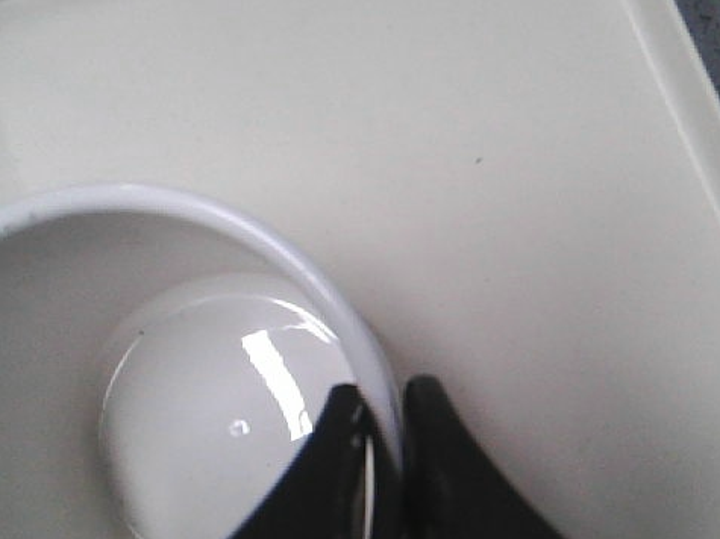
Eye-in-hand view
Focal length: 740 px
**depth from camera for point (59, 435)**
6.6 inches

**Is it point (705, 96) or point (34, 256) that's closer to the camera?**
Point (34, 256)

**From where this photo was taken, how far away is point (356, 117)?**
8.9 inches

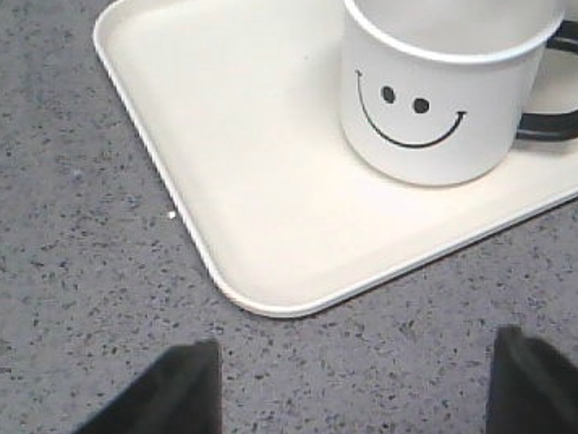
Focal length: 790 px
**depth from camera for point (301, 204)**
14.5 inches

**Is it point (292, 81) or point (557, 136) that's closer to the camera?**
Point (557, 136)

**From where this photo was taken, how far away is point (201, 310)?**
13.3 inches

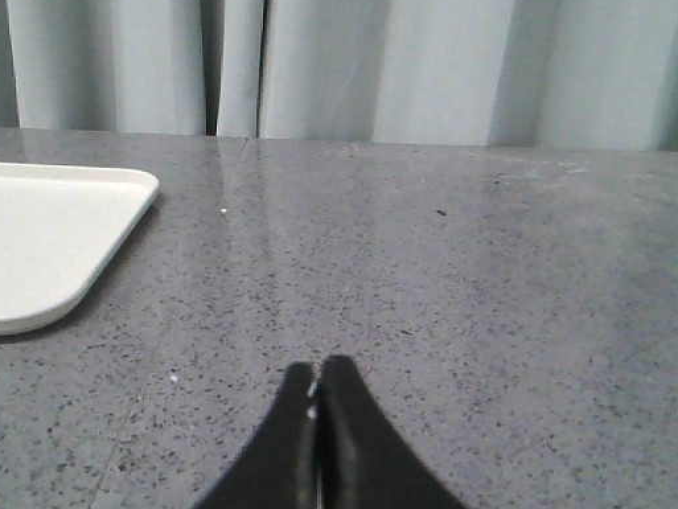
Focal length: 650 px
**depth from camera for point (627, 235)**
18.1 inches

**Is it point (131, 284) or point (66, 347) that's closer to the camera?**
Point (66, 347)

**From where this photo was taken, how far away is point (156, 56)?**
24.4 inches

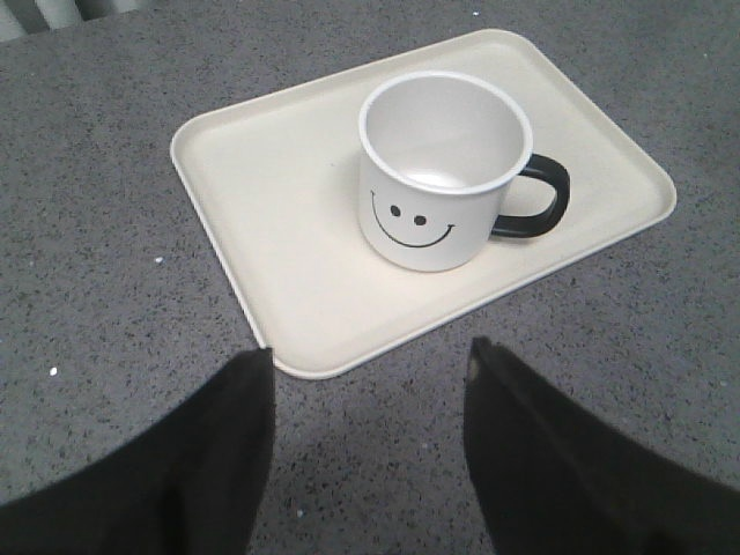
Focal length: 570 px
**depth from camera for point (437, 279)**
13.9 inches

**Is it point (525, 530) or point (452, 96) that's closer to the camera?**
Point (525, 530)

**From where this photo was taken, how far away is point (280, 88)?**
17.6 inches

